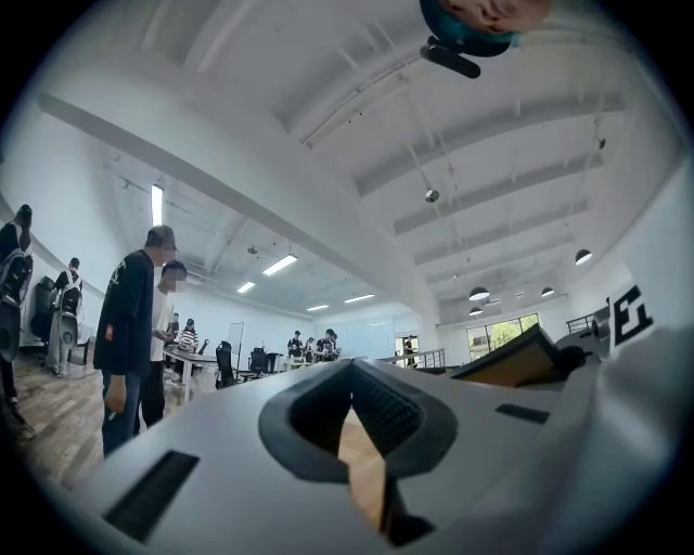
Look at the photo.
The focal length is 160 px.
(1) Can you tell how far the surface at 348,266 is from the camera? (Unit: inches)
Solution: The camera is 83.6 inches from the surface at 348,266.
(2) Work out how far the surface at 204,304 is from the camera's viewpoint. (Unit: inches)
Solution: I'd say 175.6 inches.
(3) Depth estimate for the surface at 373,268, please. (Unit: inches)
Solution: 98.8 inches, roughly.
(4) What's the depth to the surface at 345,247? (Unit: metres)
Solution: I'd say 2.009 metres.
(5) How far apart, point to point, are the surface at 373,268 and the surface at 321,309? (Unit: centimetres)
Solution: Just about 447.9 centimetres.
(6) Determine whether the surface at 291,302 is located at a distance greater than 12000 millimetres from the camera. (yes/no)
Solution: No
